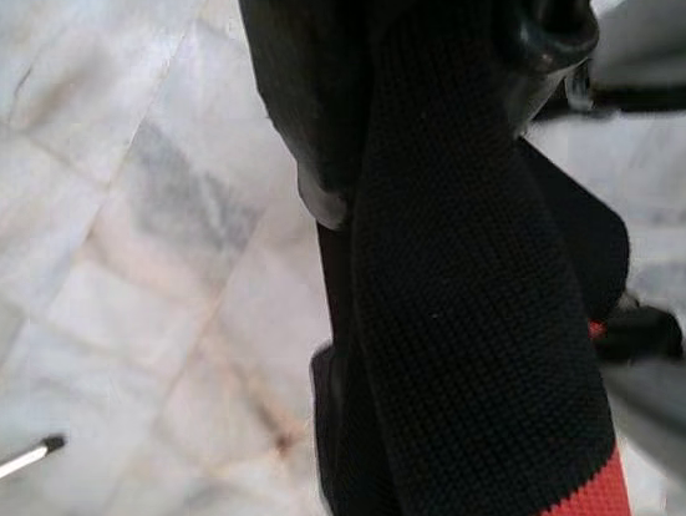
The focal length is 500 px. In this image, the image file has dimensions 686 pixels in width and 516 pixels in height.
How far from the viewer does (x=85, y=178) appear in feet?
2.608

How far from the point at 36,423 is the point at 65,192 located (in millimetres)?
415

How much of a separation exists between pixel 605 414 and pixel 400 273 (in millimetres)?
30

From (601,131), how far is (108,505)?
1.025 meters

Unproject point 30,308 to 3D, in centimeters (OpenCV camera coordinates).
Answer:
(-53.1, 8.6, 84.7)

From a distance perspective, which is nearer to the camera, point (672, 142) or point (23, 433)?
point (672, 142)

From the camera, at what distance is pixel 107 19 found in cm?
75.2

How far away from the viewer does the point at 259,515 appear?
874 mm

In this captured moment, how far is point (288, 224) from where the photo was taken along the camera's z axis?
0.783 m

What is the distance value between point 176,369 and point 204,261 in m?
0.195

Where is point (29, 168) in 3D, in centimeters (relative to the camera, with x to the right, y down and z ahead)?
(-50.2, -14.2, 80.3)

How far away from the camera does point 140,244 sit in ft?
2.637

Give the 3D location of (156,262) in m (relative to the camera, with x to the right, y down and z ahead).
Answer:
(-0.301, 0.008, 0.806)

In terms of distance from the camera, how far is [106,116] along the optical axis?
77.6 cm

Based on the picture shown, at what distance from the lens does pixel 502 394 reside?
5.4 cm

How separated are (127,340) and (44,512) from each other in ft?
1.238

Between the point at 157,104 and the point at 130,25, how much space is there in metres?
0.119

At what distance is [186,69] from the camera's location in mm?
755

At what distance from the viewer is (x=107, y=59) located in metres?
0.762

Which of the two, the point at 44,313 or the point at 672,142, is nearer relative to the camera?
the point at 672,142
